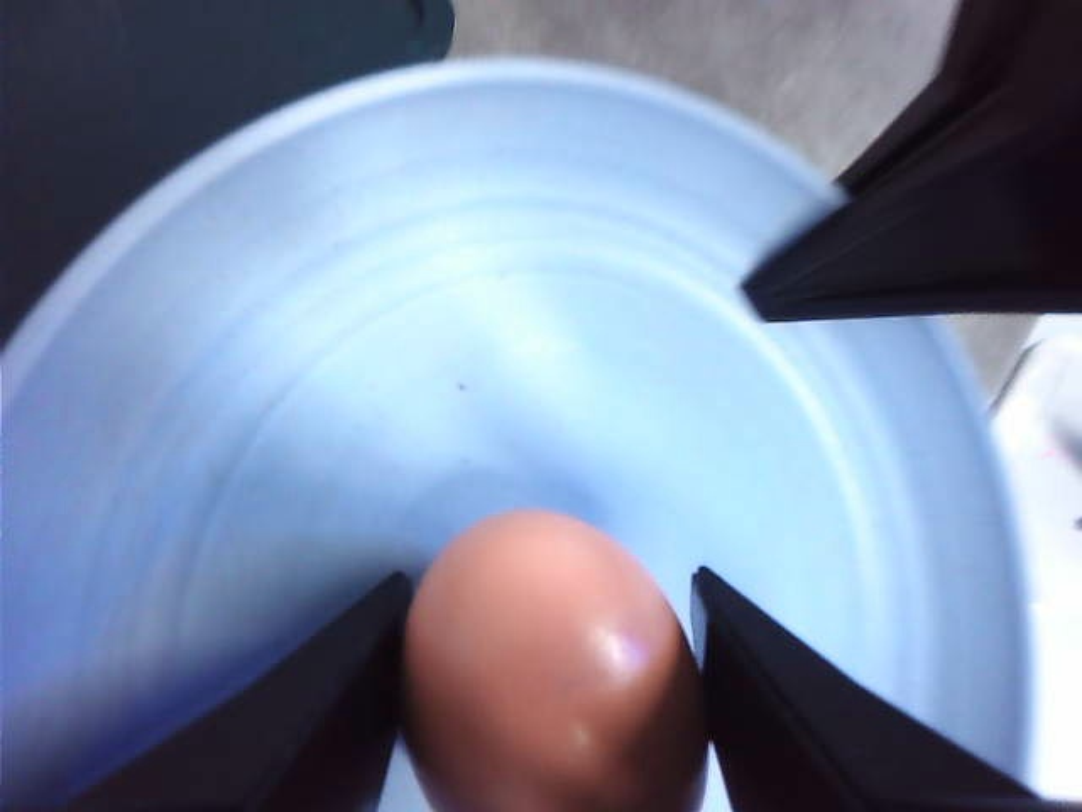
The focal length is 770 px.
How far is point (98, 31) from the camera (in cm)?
26.6
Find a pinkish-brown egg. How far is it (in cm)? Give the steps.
Position in the image: (553, 689)
Endpoints: (404, 661), (694, 661)
Apparent size = 694 − 404 = 290 px
True size ≈ 4.0 cm
Depth = focal length × true size / apparent size = 770 × 4.0 / 290 = 10.6 cm
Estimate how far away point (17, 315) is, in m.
0.235
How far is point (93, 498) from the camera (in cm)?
11.4
